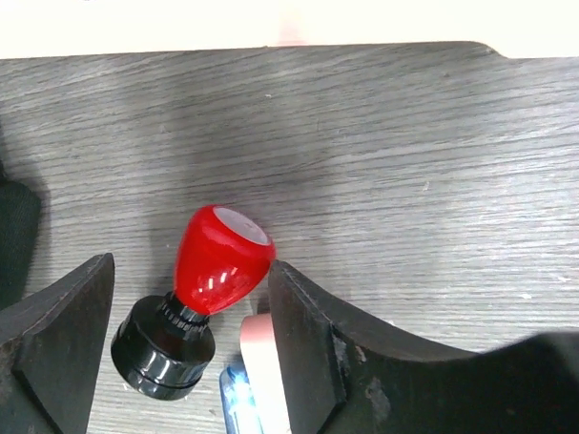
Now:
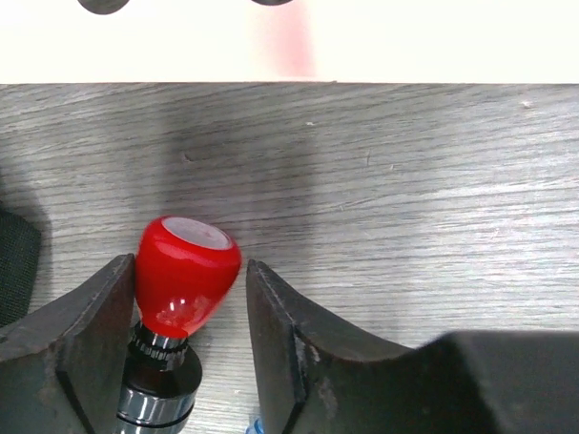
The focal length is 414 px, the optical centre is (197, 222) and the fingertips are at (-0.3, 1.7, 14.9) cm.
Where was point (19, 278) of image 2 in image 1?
[18, 242]
